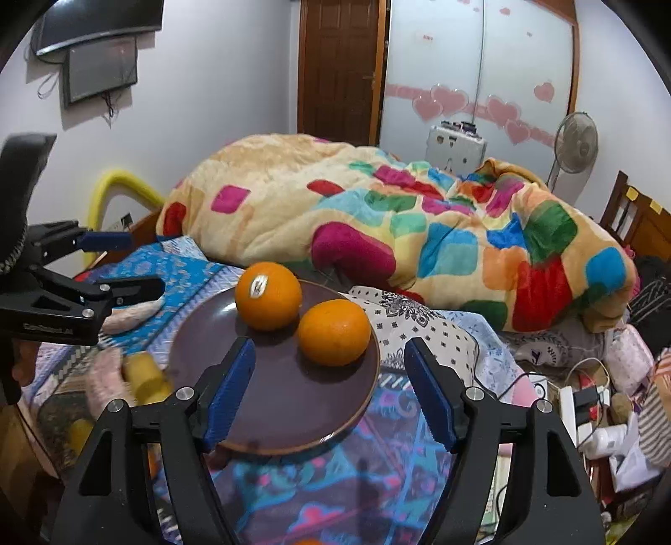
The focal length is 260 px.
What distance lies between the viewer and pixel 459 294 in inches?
16.67

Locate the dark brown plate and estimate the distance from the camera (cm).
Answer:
[268, 424], 17.7 cm

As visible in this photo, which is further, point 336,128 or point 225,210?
point 336,128

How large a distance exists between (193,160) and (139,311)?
5.174 ft

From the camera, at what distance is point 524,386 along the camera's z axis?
344mm

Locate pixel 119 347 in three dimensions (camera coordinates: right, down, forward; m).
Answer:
(-0.244, 0.081, 0.223)

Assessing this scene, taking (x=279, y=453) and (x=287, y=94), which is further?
(x=287, y=94)

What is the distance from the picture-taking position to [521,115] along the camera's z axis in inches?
46.80

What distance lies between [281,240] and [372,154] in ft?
2.049

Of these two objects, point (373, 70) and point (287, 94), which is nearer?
point (373, 70)

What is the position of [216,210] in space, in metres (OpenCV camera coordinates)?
(-0.267, -0.161, 0.566)

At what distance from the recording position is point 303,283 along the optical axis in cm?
29.6

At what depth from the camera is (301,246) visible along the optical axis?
1.523 feet

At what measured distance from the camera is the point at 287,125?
244.1cm

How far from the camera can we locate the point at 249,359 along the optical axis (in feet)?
0.340

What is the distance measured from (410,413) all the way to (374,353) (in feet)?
0.210

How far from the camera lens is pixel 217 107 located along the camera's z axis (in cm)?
141.7

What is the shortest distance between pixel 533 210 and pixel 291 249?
581 mm
